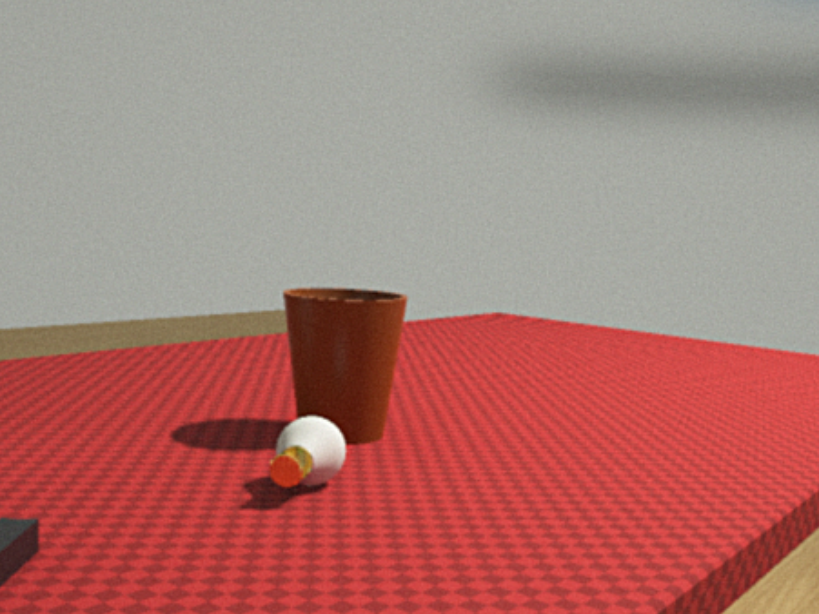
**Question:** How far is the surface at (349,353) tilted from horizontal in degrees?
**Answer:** Approximately 83°.

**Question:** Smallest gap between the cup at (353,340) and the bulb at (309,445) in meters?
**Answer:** Approximately 0.060 m.

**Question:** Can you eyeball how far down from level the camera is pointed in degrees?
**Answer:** Approximately 6°.

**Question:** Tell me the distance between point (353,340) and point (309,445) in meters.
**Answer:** Approximately 0.102 m.

